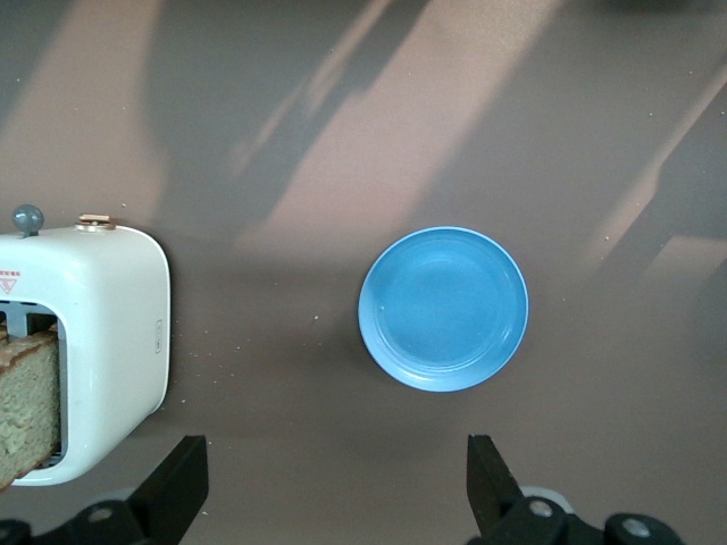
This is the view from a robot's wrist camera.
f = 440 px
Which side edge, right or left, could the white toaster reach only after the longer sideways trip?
right
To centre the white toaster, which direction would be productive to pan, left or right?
left
